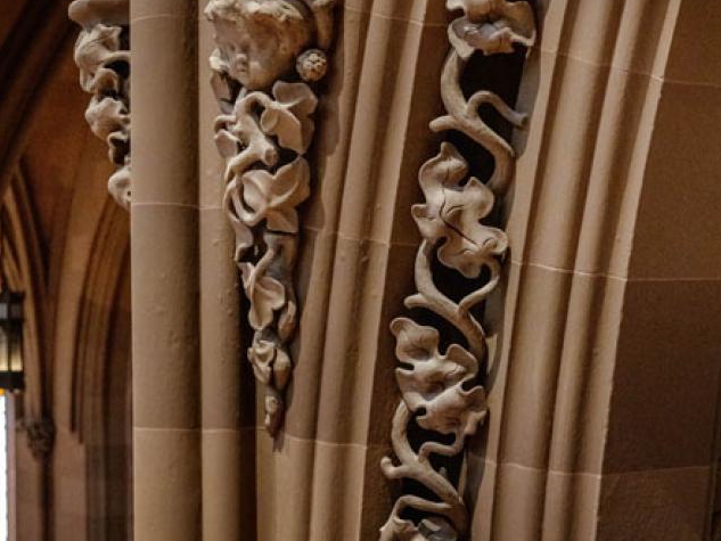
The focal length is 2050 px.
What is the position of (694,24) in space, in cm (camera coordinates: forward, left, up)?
(281, -46, 34)

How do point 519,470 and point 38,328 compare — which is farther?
point 38,328

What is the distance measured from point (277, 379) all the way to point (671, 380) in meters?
0.62

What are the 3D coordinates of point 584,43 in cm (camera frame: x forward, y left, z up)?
(287, -31, 32)

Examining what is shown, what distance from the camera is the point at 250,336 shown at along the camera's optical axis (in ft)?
10.8

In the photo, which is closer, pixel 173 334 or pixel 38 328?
pixel 173 334

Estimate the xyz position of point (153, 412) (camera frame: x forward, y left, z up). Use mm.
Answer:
(3324, 336, -231)

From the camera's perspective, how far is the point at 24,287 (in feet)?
44.5

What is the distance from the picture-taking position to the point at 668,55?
2812mm

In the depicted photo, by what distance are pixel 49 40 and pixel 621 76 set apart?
17.0 feet

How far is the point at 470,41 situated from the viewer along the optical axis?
2982 mm

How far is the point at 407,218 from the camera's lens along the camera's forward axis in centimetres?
308

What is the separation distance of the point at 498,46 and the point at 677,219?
0.35 meters

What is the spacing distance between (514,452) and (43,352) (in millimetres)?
10931

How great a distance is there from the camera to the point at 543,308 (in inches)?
116

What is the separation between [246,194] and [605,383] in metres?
0.62

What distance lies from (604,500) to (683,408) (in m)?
0.19

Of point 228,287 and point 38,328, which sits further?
point 38,328

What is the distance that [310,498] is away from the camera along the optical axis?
10.5ft

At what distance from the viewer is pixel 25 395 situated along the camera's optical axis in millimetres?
13948

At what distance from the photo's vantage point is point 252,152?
3.09 metres
